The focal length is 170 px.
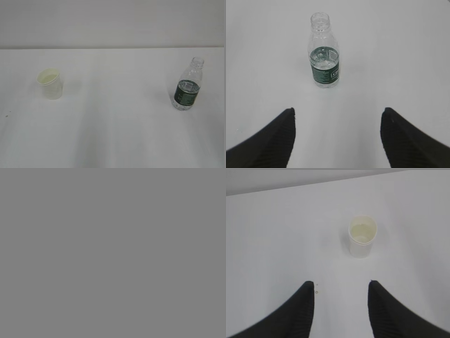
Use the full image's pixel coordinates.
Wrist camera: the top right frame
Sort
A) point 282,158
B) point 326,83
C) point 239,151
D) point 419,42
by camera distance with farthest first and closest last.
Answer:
point 419,42, point 326,83, point 282,158, point 239,151

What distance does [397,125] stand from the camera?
92 millimetres

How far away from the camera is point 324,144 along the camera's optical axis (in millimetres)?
329

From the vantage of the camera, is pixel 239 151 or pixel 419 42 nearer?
pixel 239 151

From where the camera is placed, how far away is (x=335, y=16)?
1.711 ft

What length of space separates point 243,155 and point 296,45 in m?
0.42

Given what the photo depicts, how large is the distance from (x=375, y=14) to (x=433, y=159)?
1.707ft

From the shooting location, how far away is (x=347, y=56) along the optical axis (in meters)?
0.44

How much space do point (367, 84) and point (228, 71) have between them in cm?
33.6

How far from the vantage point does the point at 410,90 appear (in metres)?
0.39

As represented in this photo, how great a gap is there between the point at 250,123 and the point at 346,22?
0.36 m

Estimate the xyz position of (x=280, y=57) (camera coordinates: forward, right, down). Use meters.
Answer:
(0.440, -0.148, -0.053)

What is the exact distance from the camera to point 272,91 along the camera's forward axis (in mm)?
388

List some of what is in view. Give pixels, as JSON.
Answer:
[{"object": "Yibao mineral water", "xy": [324, 52]}]

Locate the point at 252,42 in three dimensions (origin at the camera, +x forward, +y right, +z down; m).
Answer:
(0.465, -0.231, -0.095)

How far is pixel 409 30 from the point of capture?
49.0 cm

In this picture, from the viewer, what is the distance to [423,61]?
0.43 metres
